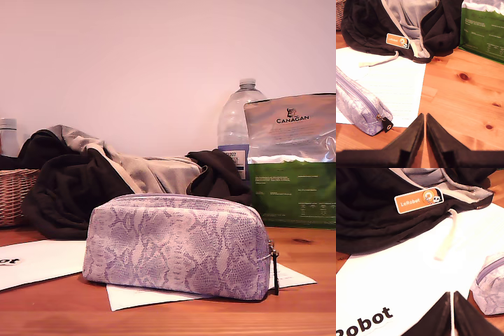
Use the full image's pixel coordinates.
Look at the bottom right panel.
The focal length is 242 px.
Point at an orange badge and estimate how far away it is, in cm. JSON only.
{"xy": [419, 201], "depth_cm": 49.6}
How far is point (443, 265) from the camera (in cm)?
38.7
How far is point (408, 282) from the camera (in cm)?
36.5
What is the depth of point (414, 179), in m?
0.506
